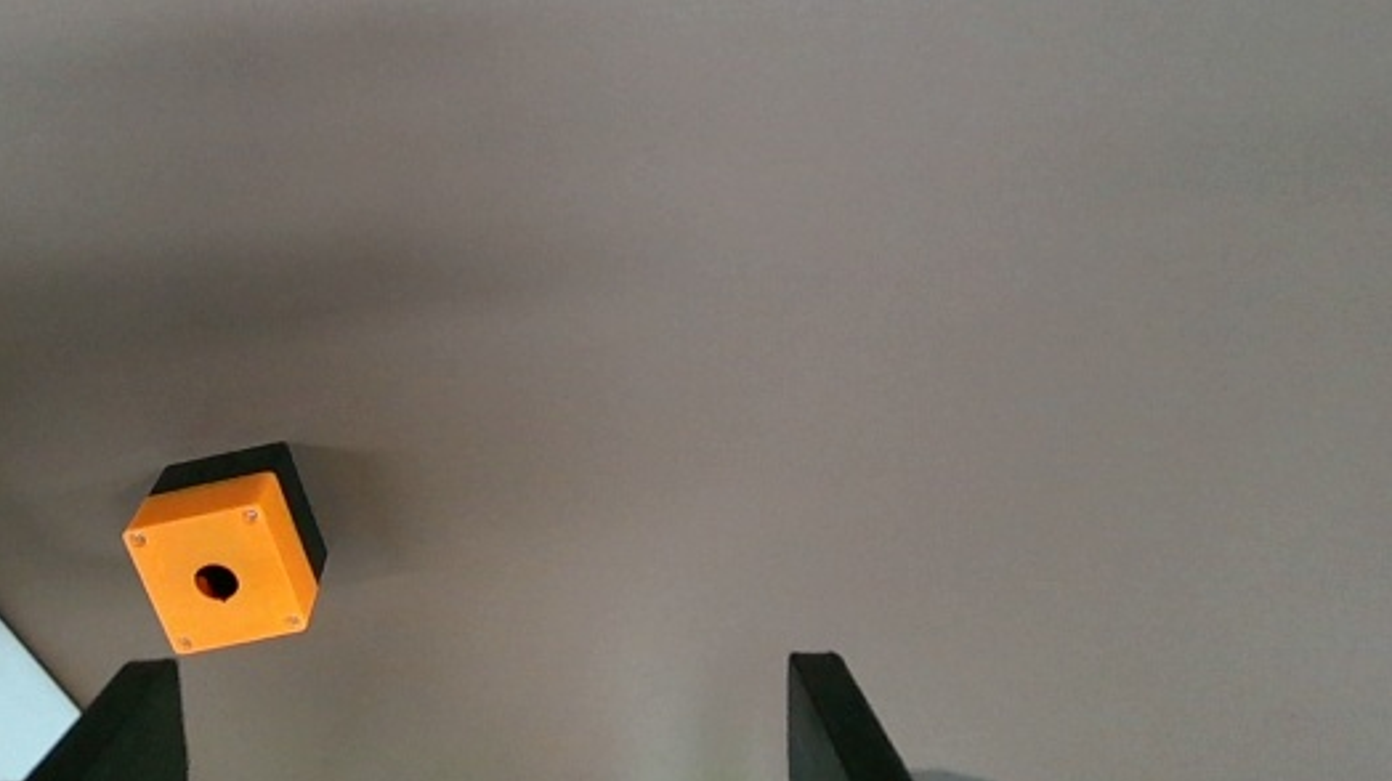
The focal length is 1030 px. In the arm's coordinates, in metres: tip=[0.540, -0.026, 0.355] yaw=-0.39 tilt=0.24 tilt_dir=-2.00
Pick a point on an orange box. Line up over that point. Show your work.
Orange box: pixel (224, 543)
Spot straight below the gripper: (530, 161)
Error right in the picture ≈ -0.152 m
Error up in the picture ≈ -0.174 m
Picture right, in the arm's axes = (cos(yaw), sin(yaw)) = (cos(-0.39), sin(-0.39)) = (0.925, -0.380)
Picture up, in the arm's axes = (-sin(yaw), cos(yaw)) = (0.380, 0.925)
Move = error right × picture right + error up × picture up = -0.152 × (0.925, -0.380) + (-0.174) × (0.380, 0.925) = (-0.207, -0.103) m
New position = tip + move = (0.540, -0.026) + (-0.207, -0.103) = (0.333, -0.129) m
Distance to move = √((-0.207)² + (-0.103)²) = 0.231 m
Lined up to begin with (within 0.02 m)? 0.231 ≥ 0.02, so no
